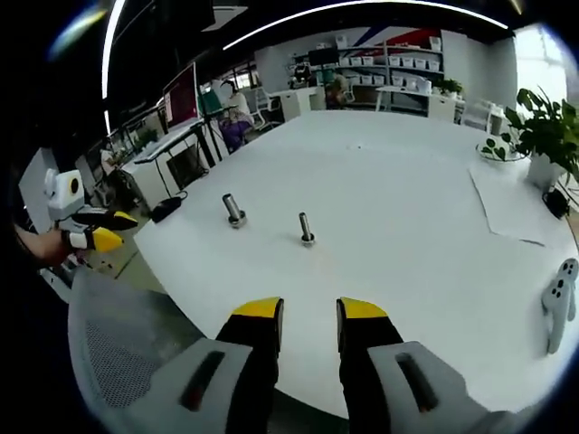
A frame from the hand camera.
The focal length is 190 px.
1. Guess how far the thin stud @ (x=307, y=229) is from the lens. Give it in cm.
Roughly 27.9 centimeters
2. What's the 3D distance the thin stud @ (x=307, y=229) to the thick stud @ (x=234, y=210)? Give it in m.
Roughly 0.148 meters
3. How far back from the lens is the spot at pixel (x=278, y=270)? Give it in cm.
Roughly 26.8 centimeters
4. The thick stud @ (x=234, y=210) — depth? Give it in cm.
Roughly 33.8 centimeters
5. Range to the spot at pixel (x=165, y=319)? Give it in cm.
Roughly 24.5 centimeters
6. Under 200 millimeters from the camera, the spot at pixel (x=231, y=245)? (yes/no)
No
